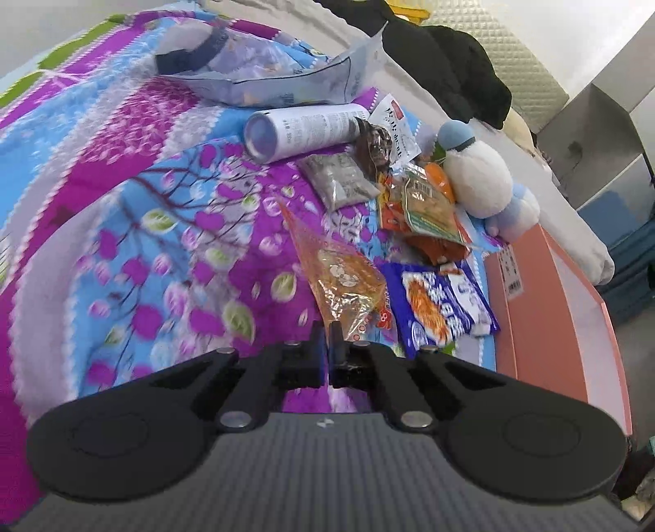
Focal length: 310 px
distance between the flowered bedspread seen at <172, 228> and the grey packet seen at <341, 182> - 20 cm.
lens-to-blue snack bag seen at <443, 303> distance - 32 cm.
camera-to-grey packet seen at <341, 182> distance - 34 cm.
